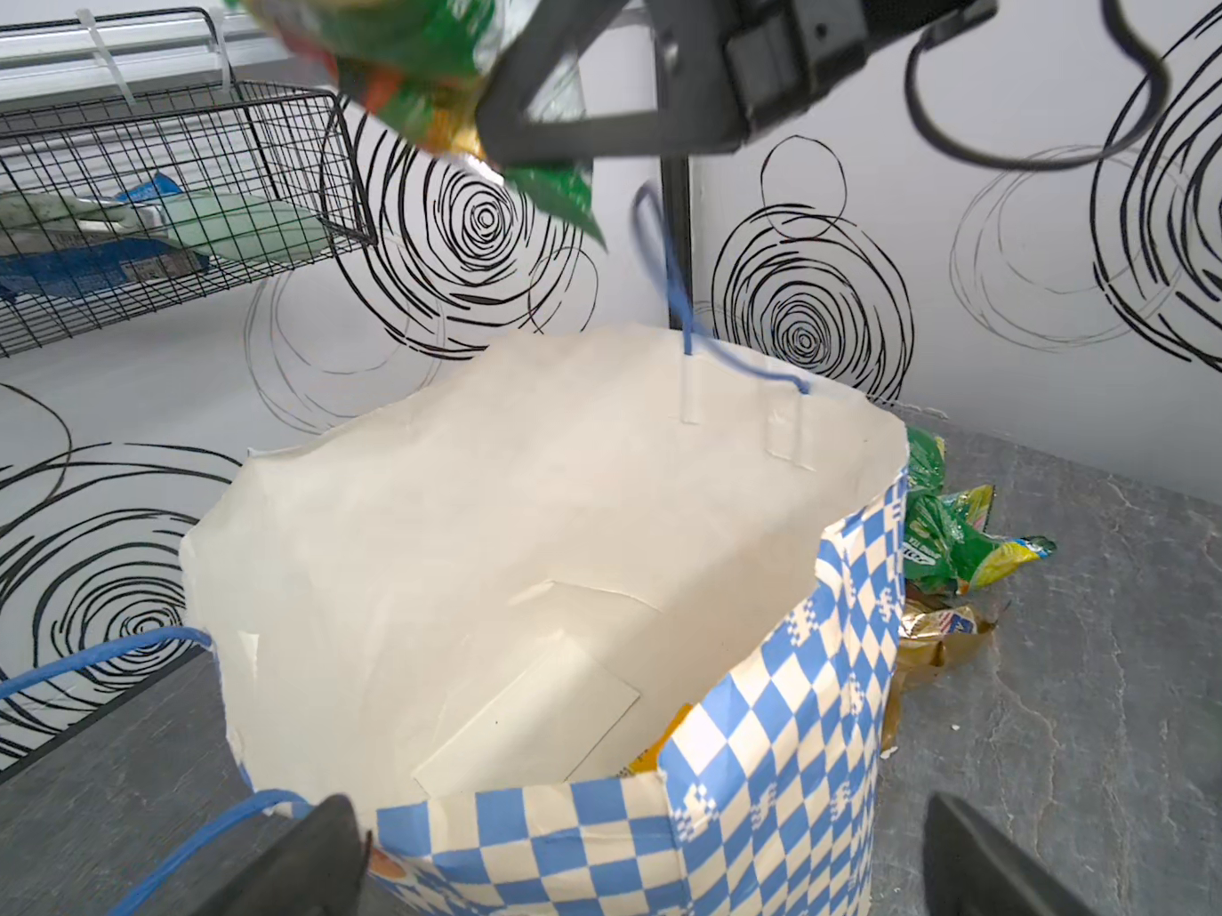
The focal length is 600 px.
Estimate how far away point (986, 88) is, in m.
0.58
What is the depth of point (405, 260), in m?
0.62
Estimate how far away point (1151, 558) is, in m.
0.53
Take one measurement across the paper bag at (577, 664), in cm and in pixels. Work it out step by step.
Real span ≈ 24.8 cm
Edges: (216, 654), (890, 674)
Apparent span = sqrt((890 - 216)^2 + (674 - 654)^2) = 674 px
